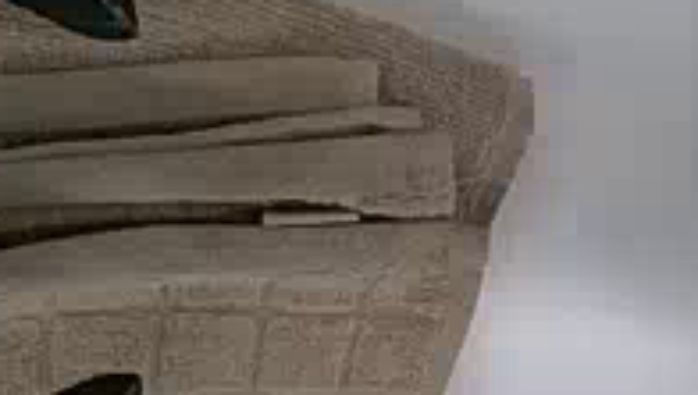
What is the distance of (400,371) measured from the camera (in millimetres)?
284

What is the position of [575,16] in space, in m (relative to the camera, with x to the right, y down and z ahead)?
(0.074, -0.059, 0.245)

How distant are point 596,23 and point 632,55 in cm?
1.9

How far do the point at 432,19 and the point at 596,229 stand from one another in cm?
10.6

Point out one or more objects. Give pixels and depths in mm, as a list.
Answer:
- towel (272, 350): 276 mm

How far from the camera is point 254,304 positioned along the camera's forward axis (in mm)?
264

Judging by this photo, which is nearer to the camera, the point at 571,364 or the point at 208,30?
the point at 208,30

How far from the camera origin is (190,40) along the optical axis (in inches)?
9.42

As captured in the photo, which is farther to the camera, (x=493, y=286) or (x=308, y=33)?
(x=493, y=286)

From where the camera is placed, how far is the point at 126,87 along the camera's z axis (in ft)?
0.789

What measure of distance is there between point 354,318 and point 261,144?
0.229 ft

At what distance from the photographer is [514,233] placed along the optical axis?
0.284 m

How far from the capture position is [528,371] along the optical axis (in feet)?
1.044

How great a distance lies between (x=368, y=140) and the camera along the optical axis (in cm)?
24.6

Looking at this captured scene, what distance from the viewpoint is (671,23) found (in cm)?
25.0

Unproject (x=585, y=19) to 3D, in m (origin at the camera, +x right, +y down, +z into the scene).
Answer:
(0.078, -0.058, 0.246)
